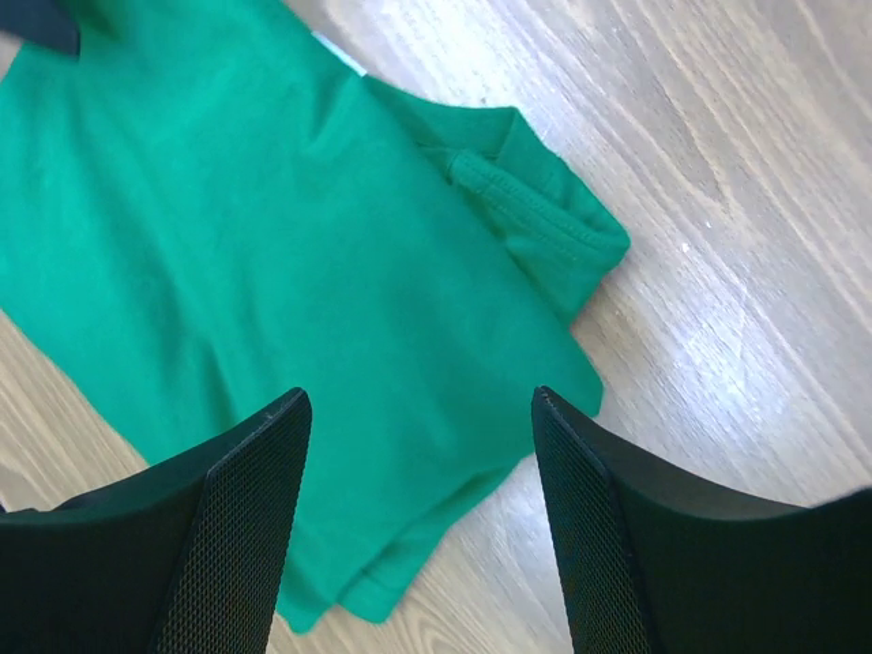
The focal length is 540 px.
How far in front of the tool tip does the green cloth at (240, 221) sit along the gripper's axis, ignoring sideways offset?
The green cloth at (240, 221) is 0.091 m ahead.
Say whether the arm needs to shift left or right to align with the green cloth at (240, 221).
That's left.
